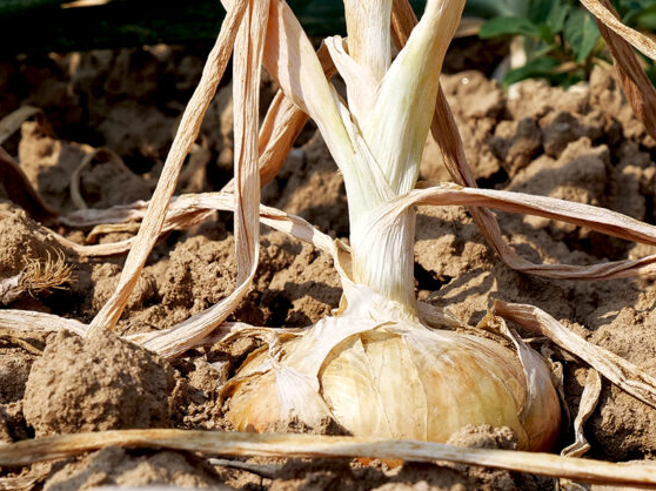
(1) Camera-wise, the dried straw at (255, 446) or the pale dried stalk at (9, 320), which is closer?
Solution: The dried straw.
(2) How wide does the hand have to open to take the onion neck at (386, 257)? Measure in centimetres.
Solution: About 1.7 cm.
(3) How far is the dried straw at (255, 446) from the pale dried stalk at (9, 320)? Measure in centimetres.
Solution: About 11.1 cm.
